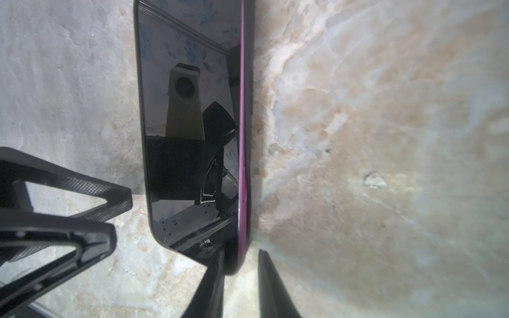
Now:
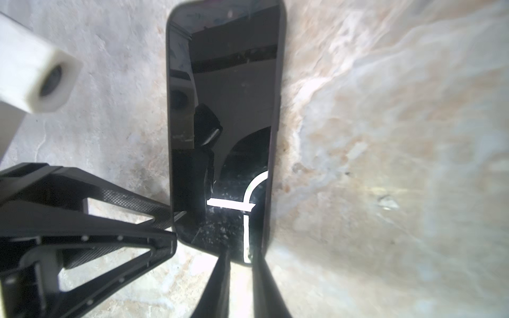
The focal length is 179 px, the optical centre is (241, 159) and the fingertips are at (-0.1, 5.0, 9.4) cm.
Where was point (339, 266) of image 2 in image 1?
[325, 256]
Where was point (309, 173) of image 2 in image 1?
[286, 154]
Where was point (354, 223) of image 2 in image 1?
[338, 206]
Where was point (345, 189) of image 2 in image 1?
[326, 168]
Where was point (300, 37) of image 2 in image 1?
[266, 0]
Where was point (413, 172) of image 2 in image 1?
[401, 143]
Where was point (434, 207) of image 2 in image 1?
[427, 181]
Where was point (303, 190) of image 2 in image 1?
[281, 173]
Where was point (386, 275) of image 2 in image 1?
[378, 263]
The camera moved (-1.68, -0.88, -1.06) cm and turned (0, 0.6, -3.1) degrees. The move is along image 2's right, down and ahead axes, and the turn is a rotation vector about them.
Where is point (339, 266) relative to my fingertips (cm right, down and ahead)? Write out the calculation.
Match in image 1: (325, 256)
Lens distortion: small
Corrected for the turn = (325, 256) rotated by (0, -0.6, 3.1) degrees = (317, 260)
Parallax in x = 317 - 339 = -22 px
Pixels from centre = 317 - 241 = 76 px
Depth = (focal length * move right - pixels from centre * move ahead) / parallax = (179 * (-1.68) - 76 * (-1.06)) / (-22) = (-300.72 - (-80.56)) / (-22) = -220.16 / (-22) = 10.0 cm
Right of the camera: about 5.5 cm
Down from the camera: about 5.7 cm
From the fingertips = (right, down, depth) - fingertips = (5.5, 5.7, 10.0) - (-0.1, 5.0, 9.4) = (5.6, 0.7, 0.6) cm
Between the fingers? no
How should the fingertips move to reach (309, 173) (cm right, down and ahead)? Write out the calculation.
Match in image 1: (286, 154)
Lens distortion: small
Corrected for the turn = (286, 154) rotated by (0, -0.6, 3.1) degrees = (284, 156)
Parallax in x = 284 - 309 = -25 px
Pixels from centre = 284 - 241 = 43 px
Depth = (focal length * move right - pixels from centre * move ahead) / parallax = (179 * (-1.68) - 43 * (-1.06)) / (-25) = (-300.72 - (-45.58)) / (-25) = -255.14 / (-25) = 10.2 cm
Right of the camera = (x - centre x) * depth / focal length = (309 - 241) * 10.2 / 179 = 3.9 cm
Down from the camera = (y - centre y) * depth / focal length = (173 - 159) * 10.2 / 179 = 0.8 cm
From the fingertips = (right, down, depth) - fingertips = (3.9, 0.8, 10.2) - (-0.1, 5.0, 9.4) = (4.0, -4.2, 0.8) cm
Between the fingers? no
